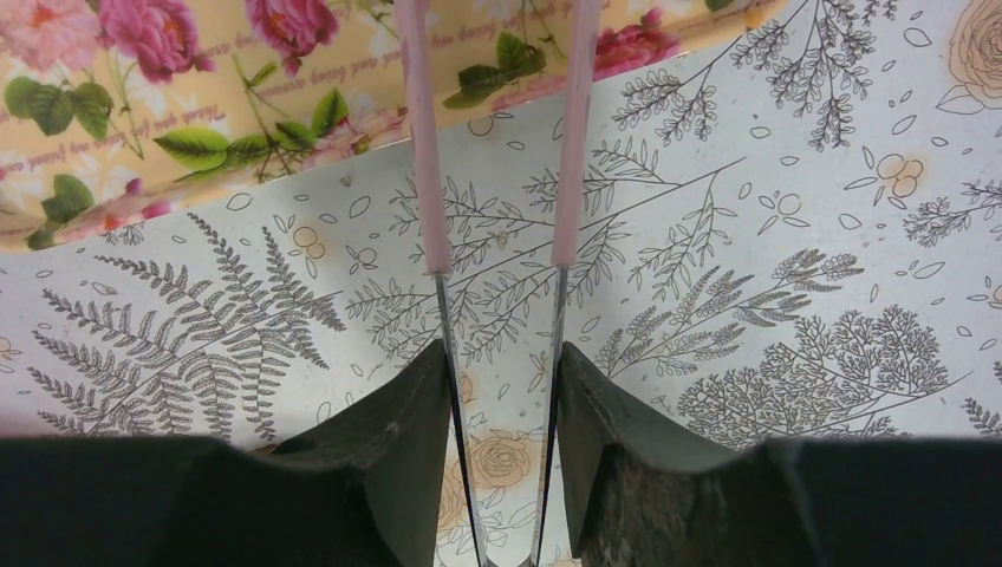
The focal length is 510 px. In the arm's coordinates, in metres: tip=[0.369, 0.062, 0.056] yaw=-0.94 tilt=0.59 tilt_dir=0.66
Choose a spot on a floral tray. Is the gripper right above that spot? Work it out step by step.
Floral tray: at (179, 99)
Going straight down, the gripper lands at: (507, 299)
Error right in the image ~ -0.113 m
Error up in the image ~ 0.075 m
Image right, in the arm's axes = (cos(yaw), sin(yaw)) = (cos(-0.94), sin(-0.94)) = (0.590, -0.808)
Image up, in the arm's axes = (-sin(yaw), cos(yaw)) = (0.808, 0.590)
Move = error right * image right + error up * image up = -0.113 * (0.590, -0.808) + 0.075 * (0.808, 0.590) = (-0.006, 0.136) m
Target = tip + move = (0.369, 0.062) + (-0.006, 0.136) = (0.363, 0.198) m
Length of the move = sqrt((-0.006)**2 + 0.136**2) = 0.136 m
Lined up (within 0.02 m)? 0.136 >= 0.02, so no
